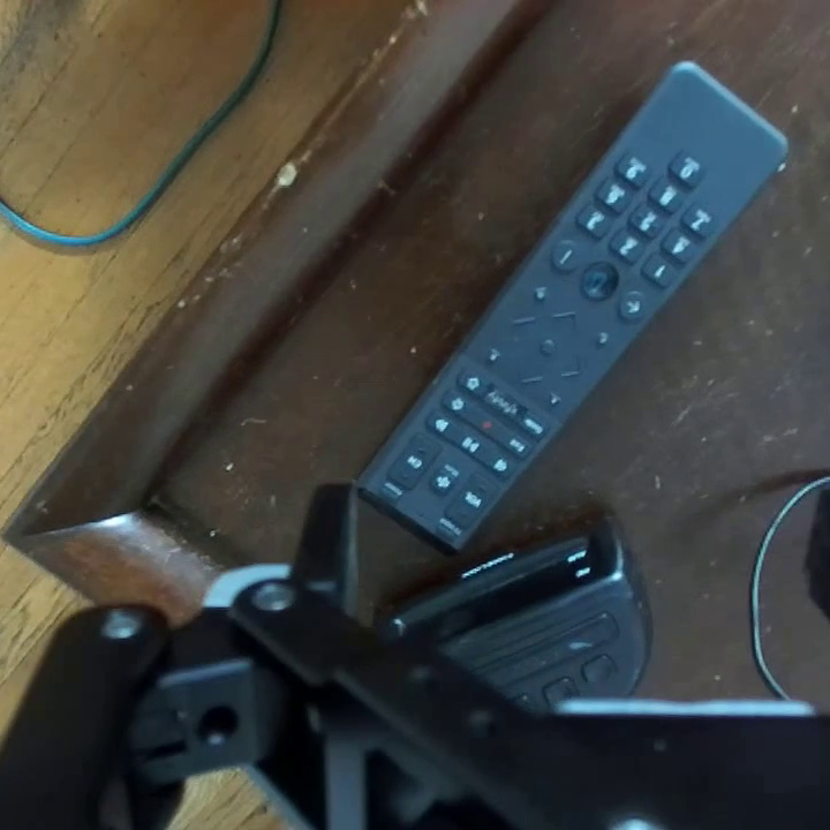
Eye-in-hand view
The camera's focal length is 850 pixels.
What does the black remote measure across?
A) 13.6 cm
B) 2.6 cm
C) 7.9 cm
D) 4.5 cm
=> D) 4.5 cm
What length does the black remote have?
A) 24.7 cm
B) 34.8 cm
C) 17.5 cm
=> C) 17.5 cm
Camera-to-black remote range?
A) 27.6 cm
B) 53.3 cm
C) 102.6 cm
=> A) 27.6 cm
